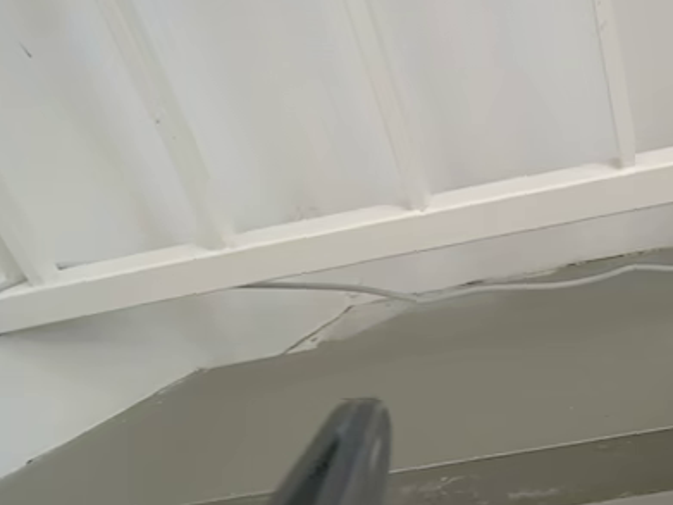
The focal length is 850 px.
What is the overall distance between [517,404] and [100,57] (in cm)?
54.3

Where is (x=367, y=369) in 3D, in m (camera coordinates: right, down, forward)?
(0.037, 0.127, 0.932)

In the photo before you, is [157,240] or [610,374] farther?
[157,240]

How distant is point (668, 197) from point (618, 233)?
0.872ft

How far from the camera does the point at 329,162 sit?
1.057 m

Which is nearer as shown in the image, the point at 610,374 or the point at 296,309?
the point at 610,374

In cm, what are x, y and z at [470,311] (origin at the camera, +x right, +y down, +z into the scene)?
(16.0, 6.6, 98.0)

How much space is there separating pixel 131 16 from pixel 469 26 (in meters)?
0.362

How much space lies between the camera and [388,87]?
0.746 meters

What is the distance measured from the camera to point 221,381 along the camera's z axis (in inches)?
40.19

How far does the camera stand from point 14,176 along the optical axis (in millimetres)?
921

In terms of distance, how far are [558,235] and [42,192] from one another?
55.8 cm

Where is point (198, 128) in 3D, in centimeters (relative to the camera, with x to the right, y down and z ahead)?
(-14.3, -13.5, 100.6)

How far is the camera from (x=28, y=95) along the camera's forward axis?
0.915 metres

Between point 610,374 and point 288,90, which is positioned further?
point 288,90

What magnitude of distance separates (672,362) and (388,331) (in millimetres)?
357

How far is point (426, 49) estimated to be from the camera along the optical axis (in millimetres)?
970

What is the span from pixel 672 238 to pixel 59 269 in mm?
676

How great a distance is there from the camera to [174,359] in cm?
104.9

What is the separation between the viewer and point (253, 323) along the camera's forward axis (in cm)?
108.4

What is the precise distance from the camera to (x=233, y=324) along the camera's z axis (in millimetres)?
1072
